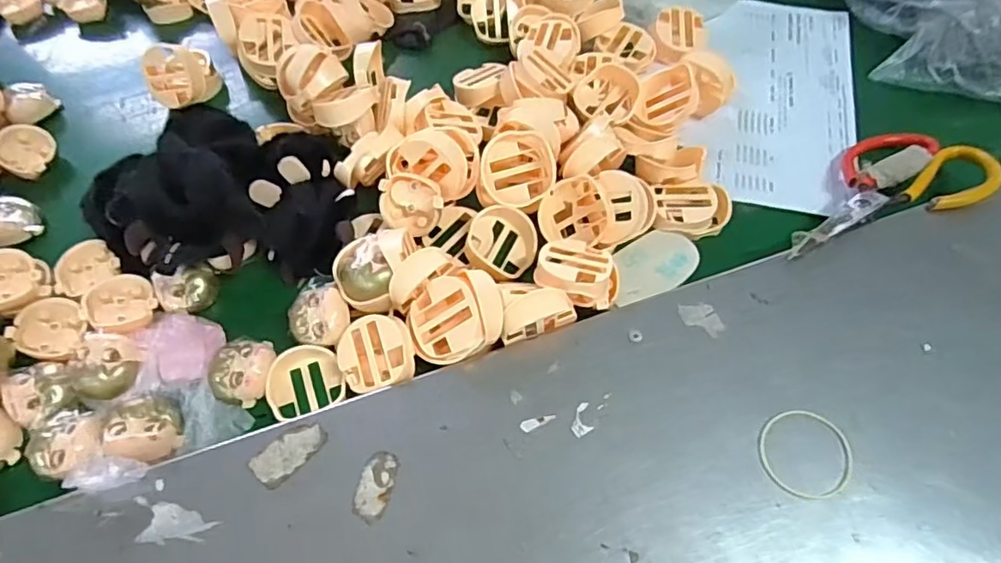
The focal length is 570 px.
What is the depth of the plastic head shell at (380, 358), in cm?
40.9
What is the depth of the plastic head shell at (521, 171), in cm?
44.4
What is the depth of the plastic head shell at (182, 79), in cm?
55.2
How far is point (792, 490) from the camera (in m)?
0.35
